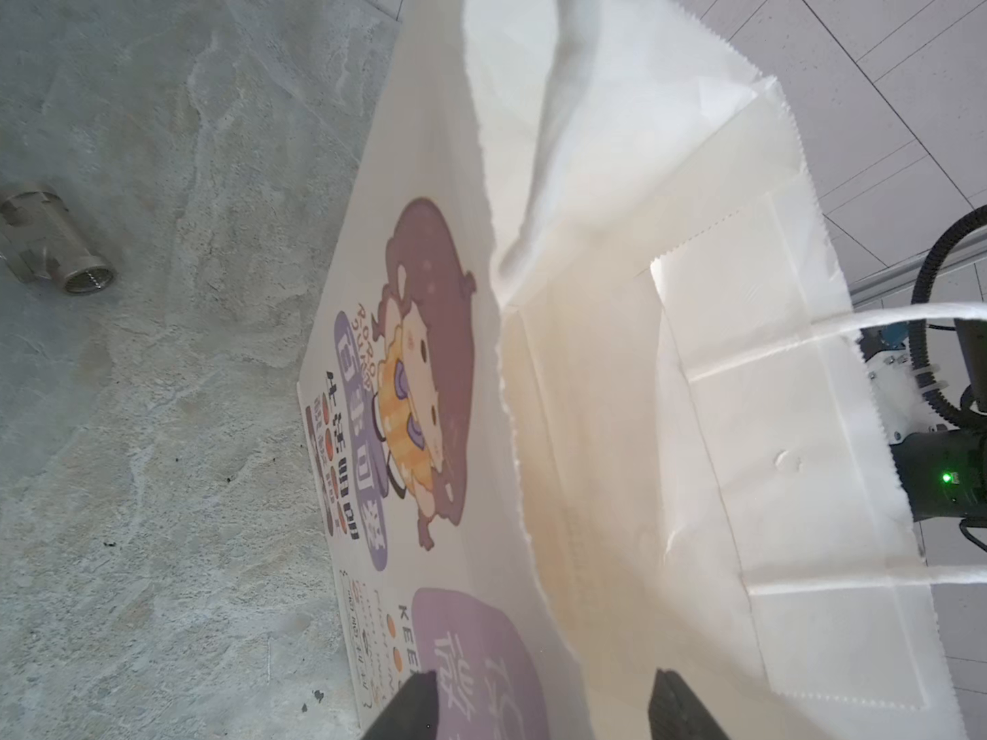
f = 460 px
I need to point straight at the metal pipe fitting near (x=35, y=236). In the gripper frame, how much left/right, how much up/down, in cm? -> left: 25.2, up: 6.8
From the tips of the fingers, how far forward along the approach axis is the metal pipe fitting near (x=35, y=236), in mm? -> 185
